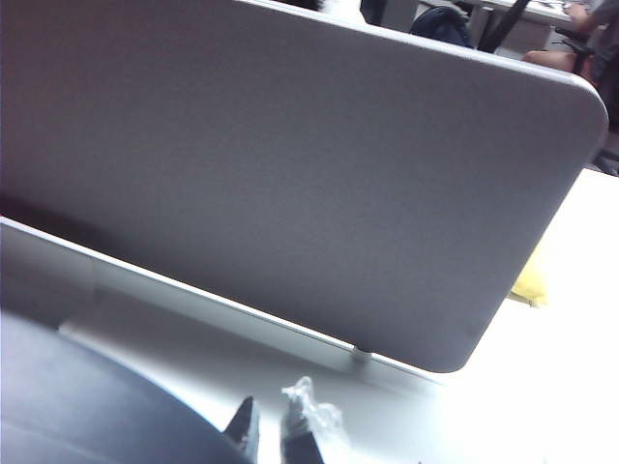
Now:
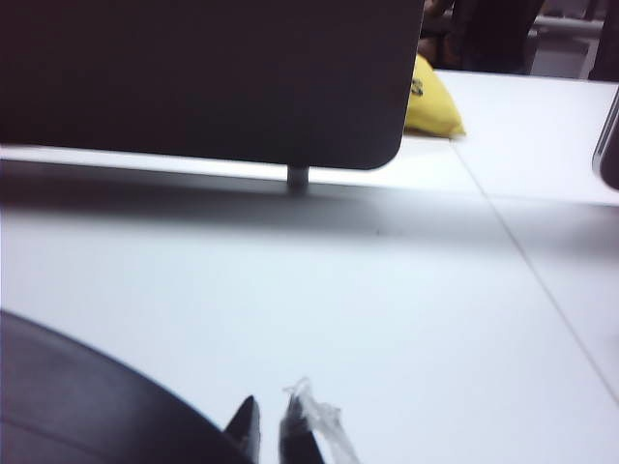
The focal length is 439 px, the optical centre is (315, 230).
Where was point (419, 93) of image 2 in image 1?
hidden
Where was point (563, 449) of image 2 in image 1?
out of view
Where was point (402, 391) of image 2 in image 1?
out of view
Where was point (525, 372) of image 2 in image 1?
out of view
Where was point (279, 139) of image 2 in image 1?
[352, 331]
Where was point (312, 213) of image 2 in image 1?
[367, 411]
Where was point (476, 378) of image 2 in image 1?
out of view
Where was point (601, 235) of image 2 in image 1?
out of view
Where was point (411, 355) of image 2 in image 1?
out of view
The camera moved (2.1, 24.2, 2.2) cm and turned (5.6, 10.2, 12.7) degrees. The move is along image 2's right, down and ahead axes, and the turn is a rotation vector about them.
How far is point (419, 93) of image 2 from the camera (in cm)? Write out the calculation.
In image 1: hidden, so can't triangulate
Estimated depth ≈ 63.2 cm
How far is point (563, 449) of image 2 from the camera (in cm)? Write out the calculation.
In image 1: out of view, so can't triangulate
Estimated depth ≈ 21.7 cm
